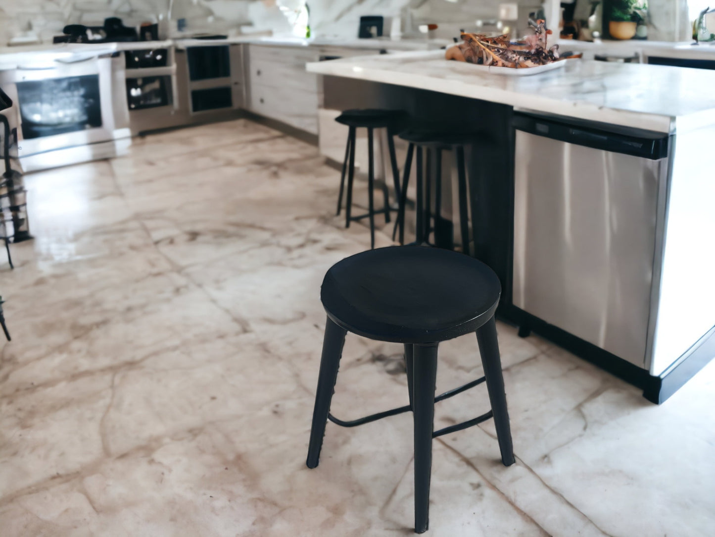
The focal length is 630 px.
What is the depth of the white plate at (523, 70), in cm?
246.5
